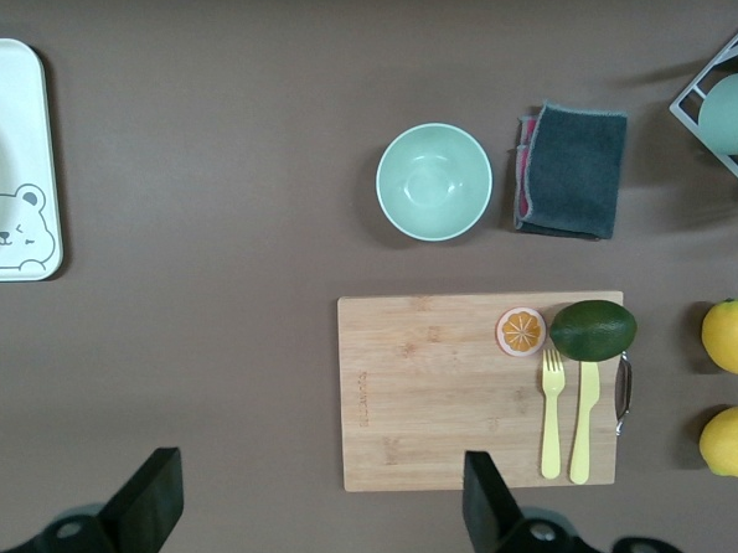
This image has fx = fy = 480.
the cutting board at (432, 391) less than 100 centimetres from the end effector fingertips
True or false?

true

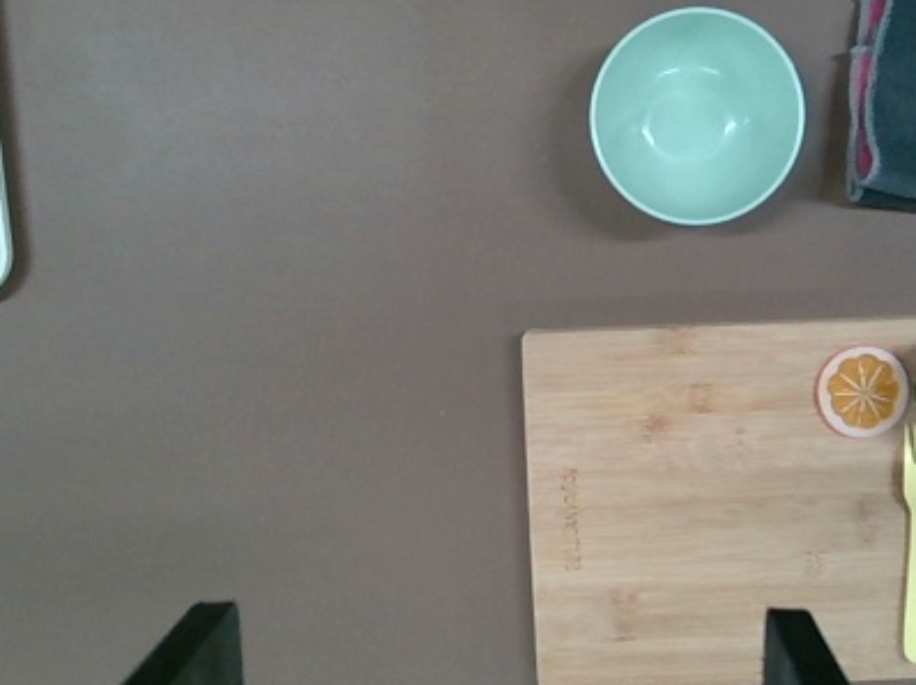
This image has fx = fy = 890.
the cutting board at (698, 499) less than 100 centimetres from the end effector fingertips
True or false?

true

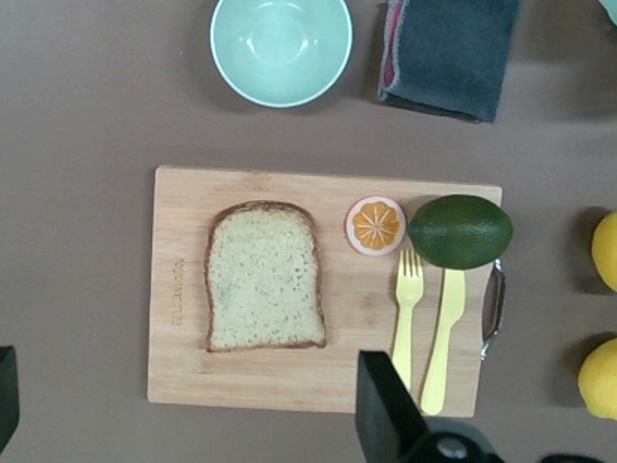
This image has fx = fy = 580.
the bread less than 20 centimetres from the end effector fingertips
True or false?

false

